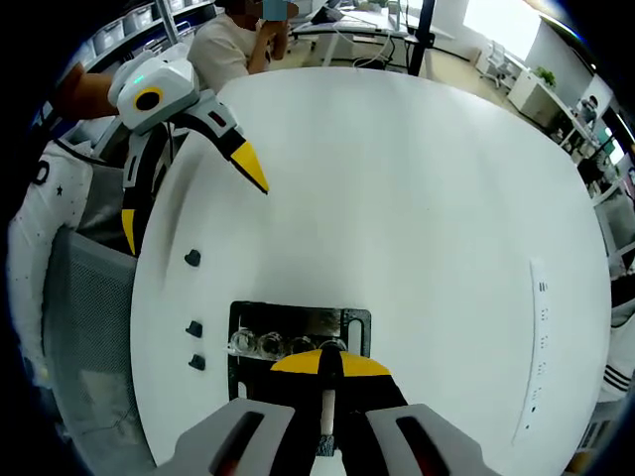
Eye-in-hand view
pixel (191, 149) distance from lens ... 27.3 centimeters
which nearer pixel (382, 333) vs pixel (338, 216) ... Pixel (382, 333)
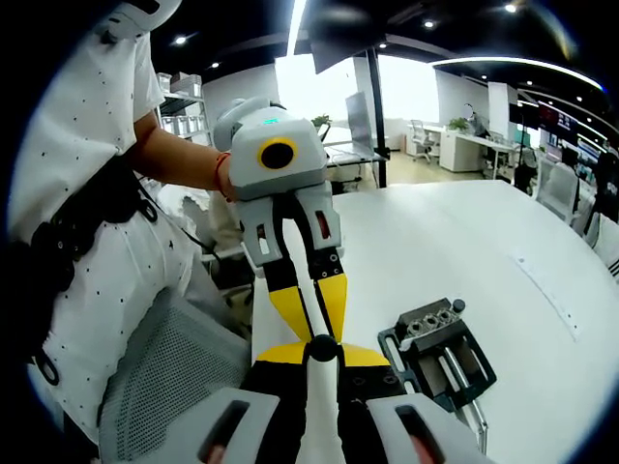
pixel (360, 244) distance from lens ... 44.9 centimeters
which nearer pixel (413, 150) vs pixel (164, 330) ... Pixel (164, 330)
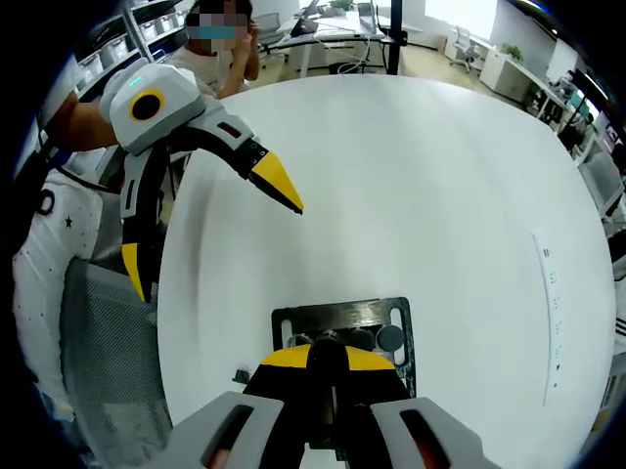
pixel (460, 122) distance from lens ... 29.1 centimeters
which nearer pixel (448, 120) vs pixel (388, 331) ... Pixel (388, 331)
